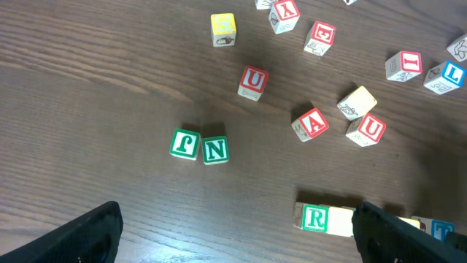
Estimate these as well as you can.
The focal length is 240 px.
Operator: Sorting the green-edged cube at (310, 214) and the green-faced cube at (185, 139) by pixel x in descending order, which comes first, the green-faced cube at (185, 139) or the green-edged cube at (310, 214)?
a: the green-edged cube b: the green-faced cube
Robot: a
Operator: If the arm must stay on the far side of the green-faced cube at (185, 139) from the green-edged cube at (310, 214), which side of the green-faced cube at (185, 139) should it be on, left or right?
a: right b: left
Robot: b
